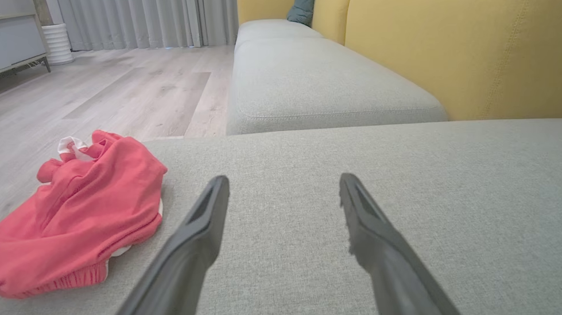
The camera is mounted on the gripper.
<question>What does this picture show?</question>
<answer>A two-fingered gripper is held over a light gray sofa seat, with a crumpled coral-red piece of clothing lying to the left.</answer>
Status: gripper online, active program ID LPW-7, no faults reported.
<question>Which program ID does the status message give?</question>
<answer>LPW-7</answer>
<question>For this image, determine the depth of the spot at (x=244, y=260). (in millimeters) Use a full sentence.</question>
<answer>The spot at (x=244, y=260) has a depth from the camera of 249 mm.</answer>
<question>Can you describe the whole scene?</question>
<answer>The view looks across a light gray sofa with yellow backrests, with two dark gripper fingers in the foreground and a crumpled coral-red garment on the left. Beyond the sofa there is a pale wood-look floor, gray curtains and a white pot near a light-colored cabinet.</answer>
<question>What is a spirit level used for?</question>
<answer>It is used to check whether a surface is perfectly horizontal or vertical.</answer>
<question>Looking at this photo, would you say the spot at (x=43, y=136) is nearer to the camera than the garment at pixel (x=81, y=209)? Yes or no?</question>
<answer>No.</answer>
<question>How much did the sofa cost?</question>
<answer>The photo can't tell us what the sofa cost.</answer>
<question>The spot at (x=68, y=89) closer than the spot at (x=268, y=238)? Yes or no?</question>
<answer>No.</answer>
